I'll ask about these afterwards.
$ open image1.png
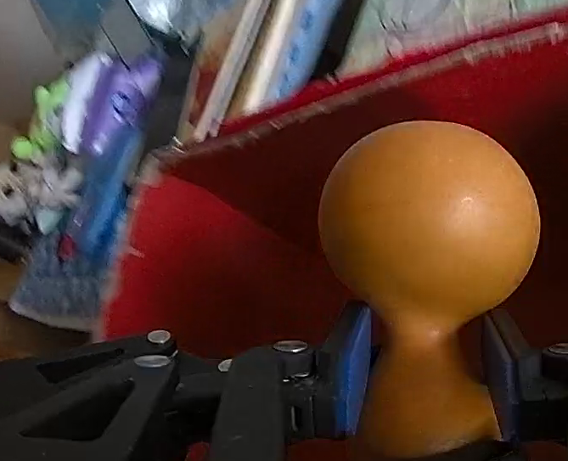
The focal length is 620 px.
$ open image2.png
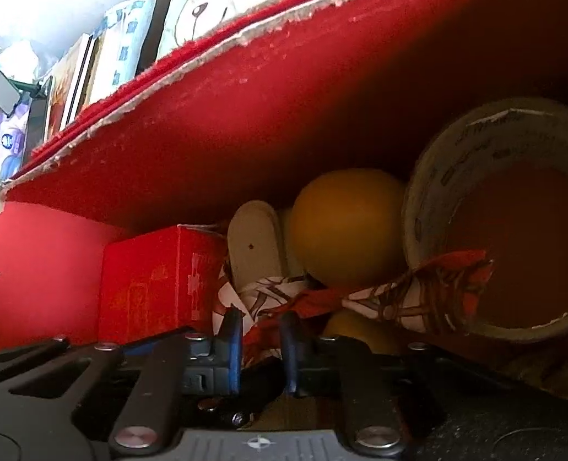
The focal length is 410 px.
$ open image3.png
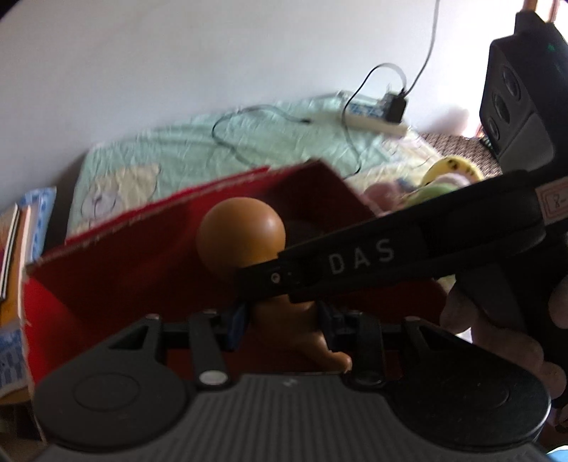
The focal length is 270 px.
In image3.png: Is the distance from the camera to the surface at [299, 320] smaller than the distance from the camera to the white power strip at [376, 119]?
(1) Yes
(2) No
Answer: 1
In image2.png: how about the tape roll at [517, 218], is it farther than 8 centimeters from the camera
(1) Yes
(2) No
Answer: 1
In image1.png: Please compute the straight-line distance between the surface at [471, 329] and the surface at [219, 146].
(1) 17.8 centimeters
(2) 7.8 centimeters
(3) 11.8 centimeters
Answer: 1
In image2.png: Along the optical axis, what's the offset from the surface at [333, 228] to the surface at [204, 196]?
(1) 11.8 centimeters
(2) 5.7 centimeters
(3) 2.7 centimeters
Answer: 2
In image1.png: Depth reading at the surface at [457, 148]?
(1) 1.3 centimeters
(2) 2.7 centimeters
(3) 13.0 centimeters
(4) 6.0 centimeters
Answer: 3
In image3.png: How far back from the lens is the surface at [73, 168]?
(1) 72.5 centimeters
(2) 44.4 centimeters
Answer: 2
